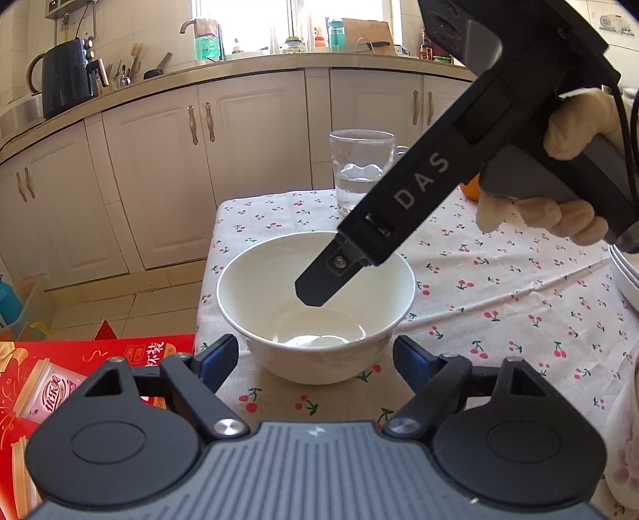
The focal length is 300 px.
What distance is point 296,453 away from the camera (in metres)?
0.049

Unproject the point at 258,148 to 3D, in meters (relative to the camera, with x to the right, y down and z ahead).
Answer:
(-0.206, -0.430, 0.989)

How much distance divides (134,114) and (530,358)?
1.176m

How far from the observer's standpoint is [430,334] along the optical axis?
7.67 inches

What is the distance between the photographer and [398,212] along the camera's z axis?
0.288 feet

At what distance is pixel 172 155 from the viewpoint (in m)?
0.921

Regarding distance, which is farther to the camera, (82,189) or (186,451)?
(82,189)

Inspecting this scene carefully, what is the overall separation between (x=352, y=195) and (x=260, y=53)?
4.307ft

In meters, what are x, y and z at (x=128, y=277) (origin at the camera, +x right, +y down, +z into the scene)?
(-0.825, 0.036, 1.124)

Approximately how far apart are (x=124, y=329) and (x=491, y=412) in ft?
4.147

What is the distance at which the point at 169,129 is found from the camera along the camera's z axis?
86.7 cm

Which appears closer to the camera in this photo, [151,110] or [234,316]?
[234,316]

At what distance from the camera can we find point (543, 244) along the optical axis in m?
0.295

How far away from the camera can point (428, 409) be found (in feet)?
0.214

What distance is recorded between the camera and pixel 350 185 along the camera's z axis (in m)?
0.336

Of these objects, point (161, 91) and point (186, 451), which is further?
point (161, 91)

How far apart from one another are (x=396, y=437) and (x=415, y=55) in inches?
70.37

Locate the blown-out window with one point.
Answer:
[288,23]
